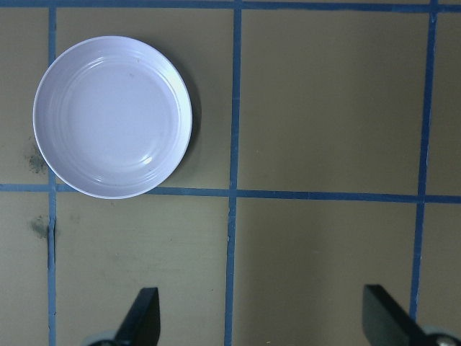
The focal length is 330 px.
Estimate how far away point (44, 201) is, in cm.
44.1
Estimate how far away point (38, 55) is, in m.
0.431
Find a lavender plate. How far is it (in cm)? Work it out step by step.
Location: (113, 117)
Endpoints: (112, 36), (112, 198)
Size in pixels = 198 - 36 = 162 px
Actual size ≈ 19.7 cm
Depth = focal length × actual size / size in pixels = 330 × 19.7 / 162 = 40.1 cm
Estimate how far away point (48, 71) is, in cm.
40.5
